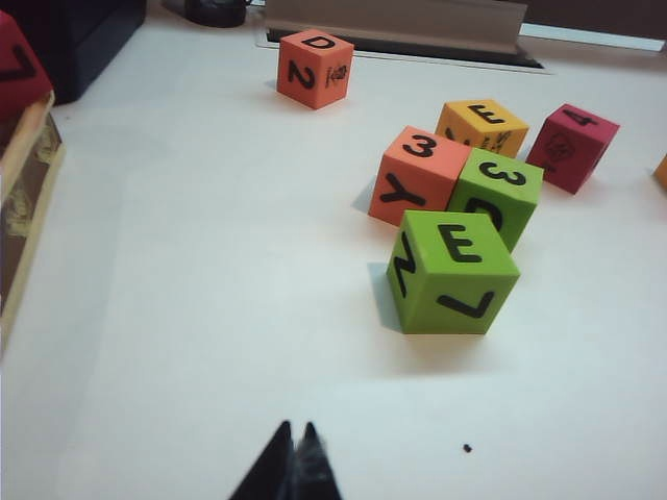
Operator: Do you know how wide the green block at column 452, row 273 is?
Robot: Somewhere near 3.0 inches.
